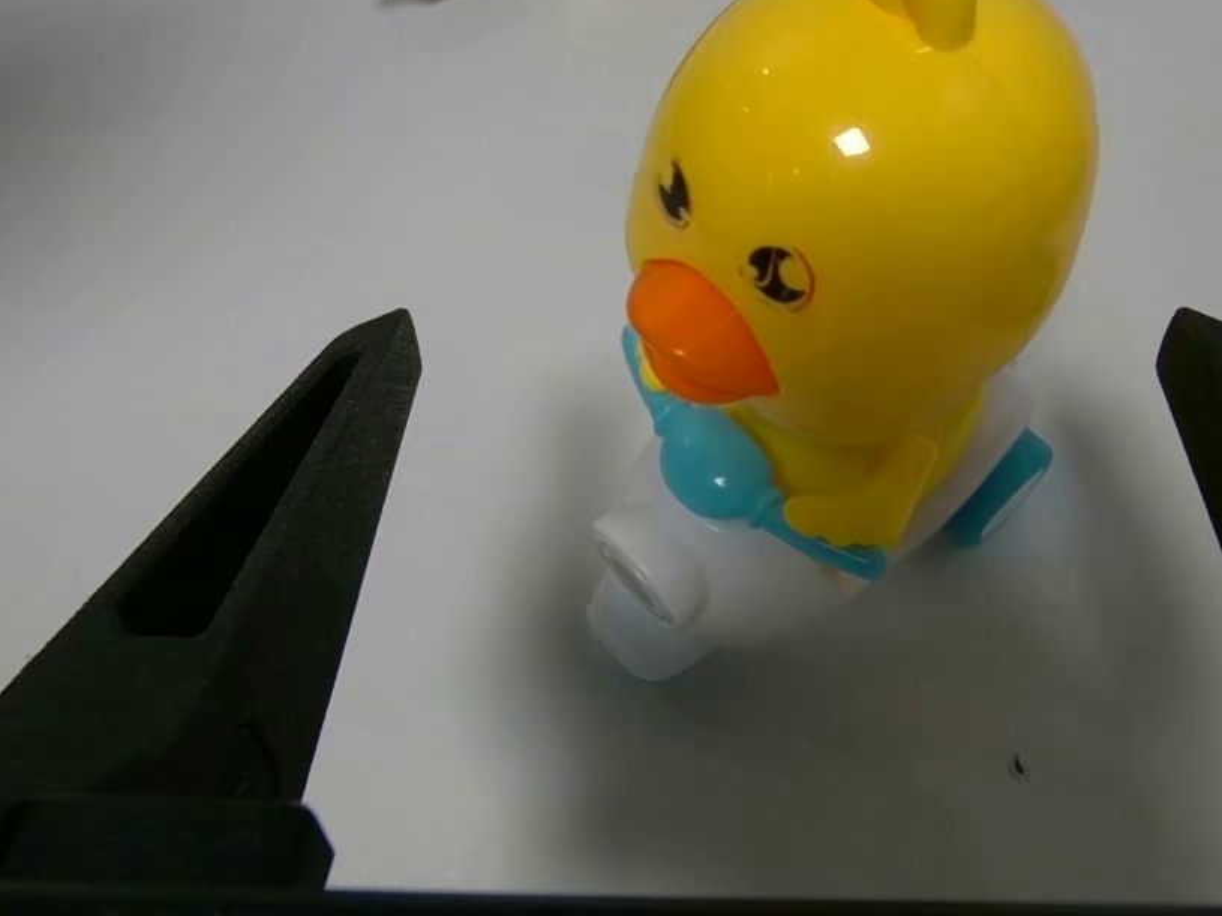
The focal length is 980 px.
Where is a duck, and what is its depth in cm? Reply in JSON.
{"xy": [859, 227], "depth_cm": 9.6}
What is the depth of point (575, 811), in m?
0.18
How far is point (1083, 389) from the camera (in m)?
0.23
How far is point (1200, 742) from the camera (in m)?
0.18
